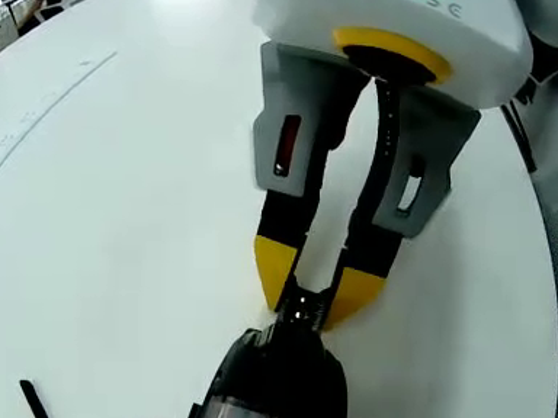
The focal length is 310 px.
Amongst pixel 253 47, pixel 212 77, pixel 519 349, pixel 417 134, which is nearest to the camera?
pixel 417 134

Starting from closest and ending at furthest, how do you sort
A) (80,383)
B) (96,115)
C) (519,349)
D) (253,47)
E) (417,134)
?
(417,134)
(80,383)
(519,349)
(96,115)
(253,47)

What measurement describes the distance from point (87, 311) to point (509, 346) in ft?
0.960

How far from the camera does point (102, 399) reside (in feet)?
0.410

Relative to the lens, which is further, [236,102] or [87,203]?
[236,102]

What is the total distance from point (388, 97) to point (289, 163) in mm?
49

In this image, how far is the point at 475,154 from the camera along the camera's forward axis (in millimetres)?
287

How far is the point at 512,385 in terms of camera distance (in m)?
0.145

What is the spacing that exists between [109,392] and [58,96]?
0.364m

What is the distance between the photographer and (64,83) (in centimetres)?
32.9

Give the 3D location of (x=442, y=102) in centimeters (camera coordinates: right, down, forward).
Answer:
(5.9, -4.2, 9.8)

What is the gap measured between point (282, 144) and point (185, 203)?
10.6 cm

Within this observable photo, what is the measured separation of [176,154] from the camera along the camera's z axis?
0.237 meters

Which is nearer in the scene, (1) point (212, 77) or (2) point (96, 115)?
(2) point (96, 115)

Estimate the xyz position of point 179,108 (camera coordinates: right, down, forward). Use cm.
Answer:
(-9.3, -10.1, 27.7)

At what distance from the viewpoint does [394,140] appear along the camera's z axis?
113mm

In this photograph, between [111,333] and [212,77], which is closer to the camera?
[111,333]

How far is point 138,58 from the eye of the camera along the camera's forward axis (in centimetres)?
35.4

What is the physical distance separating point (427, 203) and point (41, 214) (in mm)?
264

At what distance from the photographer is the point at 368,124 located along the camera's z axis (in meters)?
0.284

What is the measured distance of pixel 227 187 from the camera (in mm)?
218

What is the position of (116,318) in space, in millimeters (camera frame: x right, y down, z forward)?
(-96, 61, 155)

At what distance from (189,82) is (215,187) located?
6.50 inches
